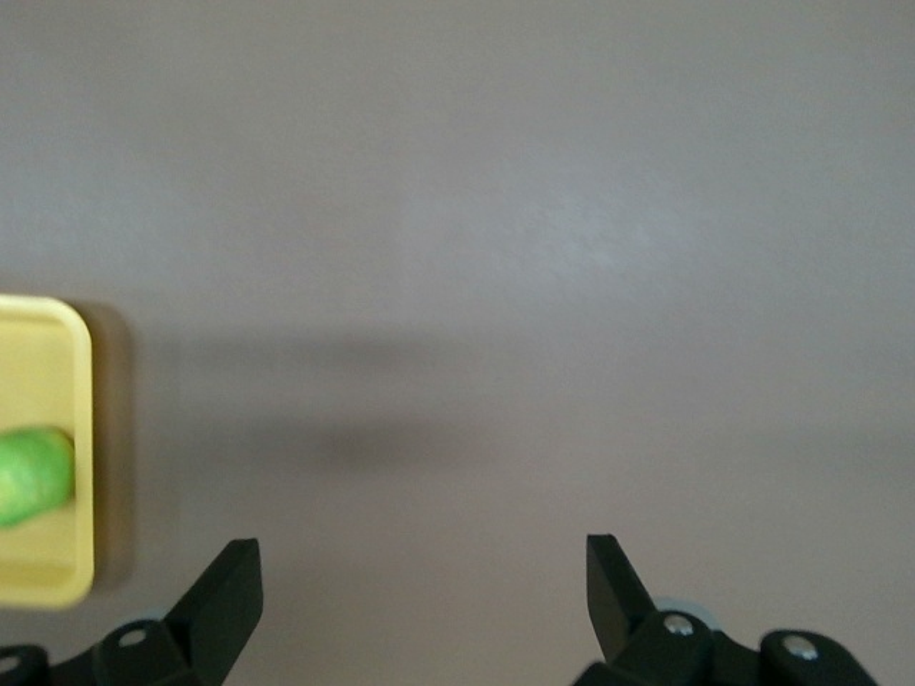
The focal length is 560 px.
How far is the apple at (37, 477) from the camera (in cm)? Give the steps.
Real size ~ 7.1 cm
Edge pixels: (37, 428), (37, 516)
Size in pixels = 516 - 428 = 88 px
Depth = focal length * real size / size in pixels = 560 * 7.1 / 88 = 45.2 cm
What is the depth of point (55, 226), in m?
0.46
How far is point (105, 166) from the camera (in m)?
0.46
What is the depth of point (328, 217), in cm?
45.6
